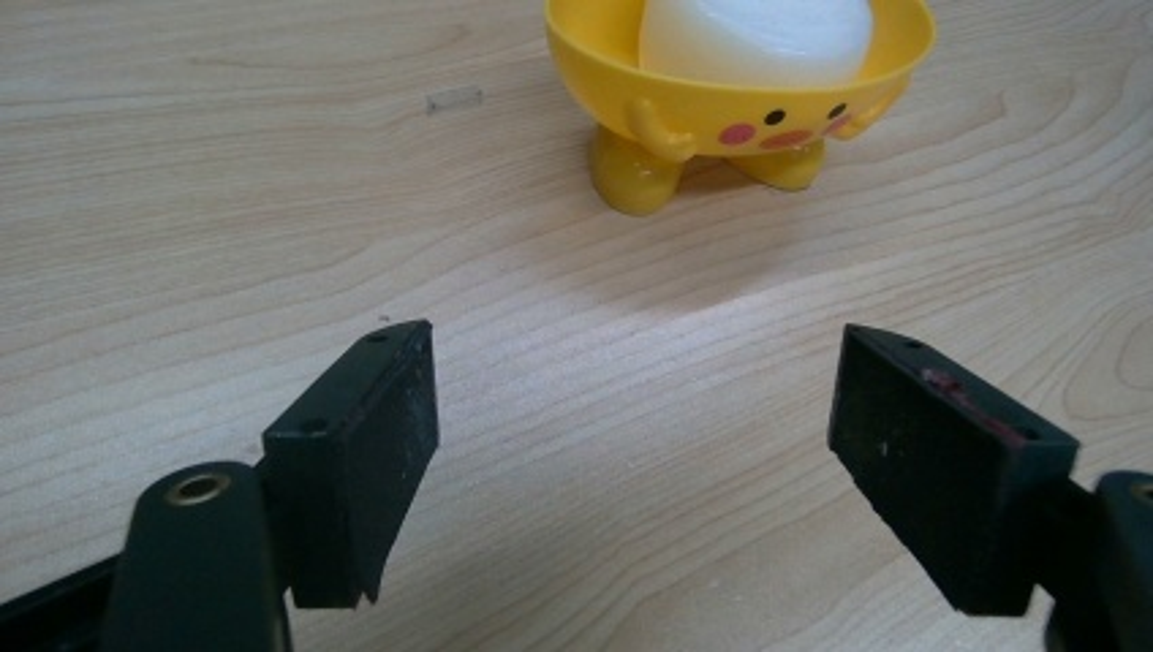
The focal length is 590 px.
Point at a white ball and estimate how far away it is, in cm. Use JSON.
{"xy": [721, 42], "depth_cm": 15.7}
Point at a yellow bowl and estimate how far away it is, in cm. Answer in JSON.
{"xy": [670, 118], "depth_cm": 15.8}
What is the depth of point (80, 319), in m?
0.150
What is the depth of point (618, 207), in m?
0.197
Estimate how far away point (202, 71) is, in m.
0.199
